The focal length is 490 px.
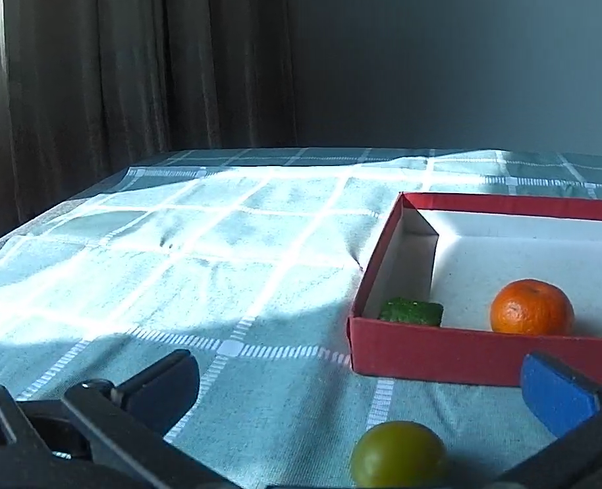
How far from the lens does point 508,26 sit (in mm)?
1014

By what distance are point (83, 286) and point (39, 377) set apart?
0.366ft

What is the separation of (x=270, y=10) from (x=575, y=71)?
82.7 cm

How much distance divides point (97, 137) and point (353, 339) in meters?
0.817

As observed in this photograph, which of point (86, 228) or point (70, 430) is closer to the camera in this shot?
point (70, 430)

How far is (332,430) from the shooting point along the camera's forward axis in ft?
0.669

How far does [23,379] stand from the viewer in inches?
9.53

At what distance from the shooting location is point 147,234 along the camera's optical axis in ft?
1.413

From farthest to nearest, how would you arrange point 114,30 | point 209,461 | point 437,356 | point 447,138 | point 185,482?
1. point 447,138
2. point 114,30
3. point 437,356
4. point 209,461
5. point 185,482

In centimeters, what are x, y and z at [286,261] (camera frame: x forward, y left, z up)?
(36.1, 1.1, -1.3)

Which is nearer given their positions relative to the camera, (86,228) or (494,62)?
(86,228)

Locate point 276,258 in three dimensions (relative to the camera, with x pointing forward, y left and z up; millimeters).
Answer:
(365, 18, -10)

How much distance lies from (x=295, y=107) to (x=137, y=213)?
972mm

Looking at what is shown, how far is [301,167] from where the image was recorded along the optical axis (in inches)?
22.20

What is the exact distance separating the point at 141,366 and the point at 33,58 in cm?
77.0

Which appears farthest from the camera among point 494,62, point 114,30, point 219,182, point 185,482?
point 494,62

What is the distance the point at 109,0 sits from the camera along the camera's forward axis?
78.8 cm

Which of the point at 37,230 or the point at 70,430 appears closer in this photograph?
the point at 70,430

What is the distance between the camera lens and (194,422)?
0.700 ft

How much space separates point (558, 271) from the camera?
307mm

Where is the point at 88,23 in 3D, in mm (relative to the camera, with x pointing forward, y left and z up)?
(798, 412, 408)

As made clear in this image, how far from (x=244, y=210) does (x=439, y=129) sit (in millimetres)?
882

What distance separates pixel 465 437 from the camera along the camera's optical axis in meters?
0.191
